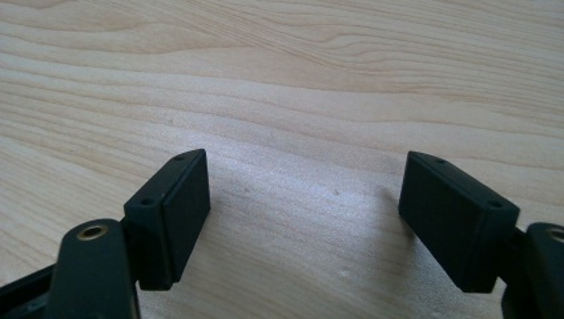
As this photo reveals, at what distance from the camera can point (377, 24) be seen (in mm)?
152

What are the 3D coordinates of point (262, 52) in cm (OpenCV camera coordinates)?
(-0.9, -5.2, 14.2)

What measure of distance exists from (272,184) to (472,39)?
0.13 metres

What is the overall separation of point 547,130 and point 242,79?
0.14 metres

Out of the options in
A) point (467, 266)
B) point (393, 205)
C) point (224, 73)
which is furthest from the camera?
point (224, 73)

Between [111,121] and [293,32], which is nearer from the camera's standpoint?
[111,121]

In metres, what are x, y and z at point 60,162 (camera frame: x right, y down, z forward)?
(-0.088, 0.001, 0.114)

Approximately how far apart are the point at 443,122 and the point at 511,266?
0.257 ft

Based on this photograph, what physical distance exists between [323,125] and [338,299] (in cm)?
6.7

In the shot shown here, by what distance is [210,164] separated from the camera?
115 millimetres

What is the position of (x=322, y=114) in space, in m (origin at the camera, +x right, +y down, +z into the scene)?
(0.018, -0.019, 0.126)

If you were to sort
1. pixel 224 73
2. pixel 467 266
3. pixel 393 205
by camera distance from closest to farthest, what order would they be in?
pixel 467 266, pixel 393 205, pixel 224 73

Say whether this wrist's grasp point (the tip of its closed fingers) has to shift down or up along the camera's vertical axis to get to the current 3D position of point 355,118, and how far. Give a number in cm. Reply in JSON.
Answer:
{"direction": "up", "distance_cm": 2.4}

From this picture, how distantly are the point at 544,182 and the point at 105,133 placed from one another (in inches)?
7.04

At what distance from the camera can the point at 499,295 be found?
0.273ft

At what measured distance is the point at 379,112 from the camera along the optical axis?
0.417ft

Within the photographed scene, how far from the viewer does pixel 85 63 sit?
0.452ft

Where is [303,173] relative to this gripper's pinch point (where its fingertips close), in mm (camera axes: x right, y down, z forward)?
(0, -1, 1)

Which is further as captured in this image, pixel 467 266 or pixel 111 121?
pixel 111 121

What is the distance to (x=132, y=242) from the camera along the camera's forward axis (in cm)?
6.2

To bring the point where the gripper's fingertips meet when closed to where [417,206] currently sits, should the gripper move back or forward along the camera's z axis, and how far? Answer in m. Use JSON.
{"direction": "back", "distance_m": 0.029}

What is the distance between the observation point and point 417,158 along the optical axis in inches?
3.33

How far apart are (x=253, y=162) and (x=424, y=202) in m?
0.06

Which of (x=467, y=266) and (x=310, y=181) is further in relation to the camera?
(x=310, y=181)

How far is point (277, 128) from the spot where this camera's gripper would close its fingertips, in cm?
2.5

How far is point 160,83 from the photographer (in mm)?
133

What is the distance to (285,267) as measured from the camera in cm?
9.8
